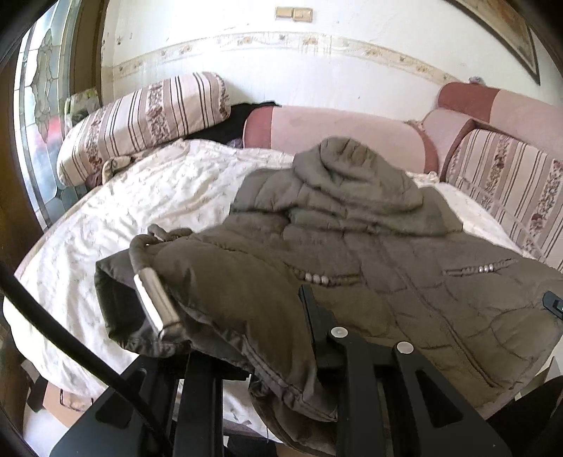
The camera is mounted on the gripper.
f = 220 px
Between the spot at (215, 81) and the spot at (363, 384), which is further from where the shot was taken? Answer: Farther: the spot at (215, 81)
How far would I have to move to get from the spot at (400, 114) to the spot at (107, 165) in a straight line? No need to be exact. Answer: Approximately 52 inches.
i need the depth for the spot at (194, 129)
No need to be exact. Answer: Depth: 28 inches.
